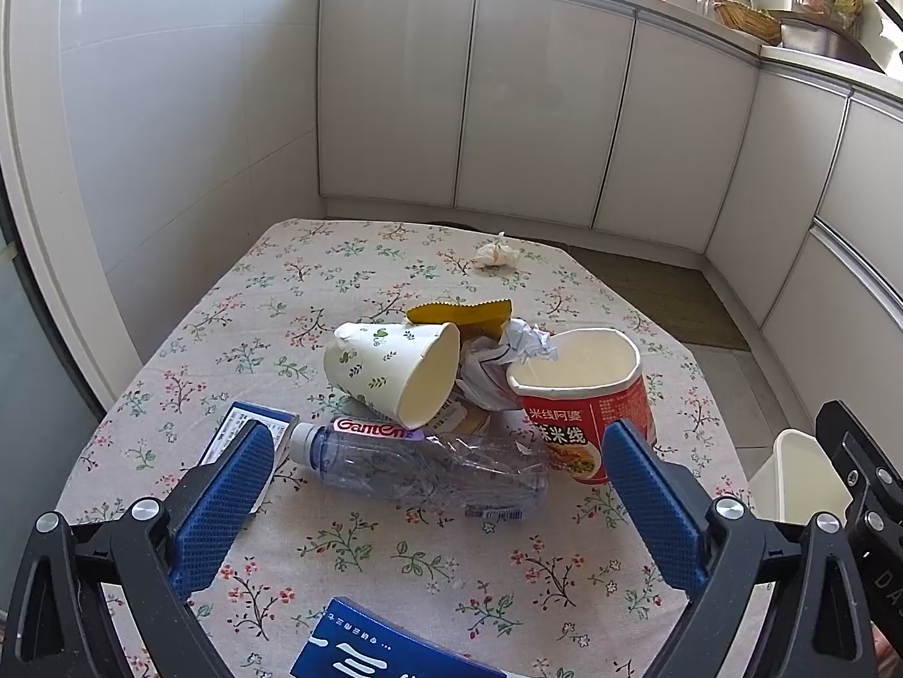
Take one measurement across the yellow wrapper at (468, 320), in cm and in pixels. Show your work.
True size ≈ 7.2 cm
Endpoints: (411, 323), (510, 319)
Size in pixels = sqrt((510 - 411)^2 + (323 - 319)^2) = 99 px
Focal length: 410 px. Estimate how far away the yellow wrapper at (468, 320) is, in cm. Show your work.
Depth = focal length * true size / size in pixels = 410 * 7.2 / 99 = 29.8 cm
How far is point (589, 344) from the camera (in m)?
0.29
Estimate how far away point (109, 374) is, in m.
0.31
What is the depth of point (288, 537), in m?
0.24
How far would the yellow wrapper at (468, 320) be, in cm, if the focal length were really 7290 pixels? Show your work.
Depth = focal length * true size / size in pixels = 7290 * 7.2 / 99 = 530.2 cm
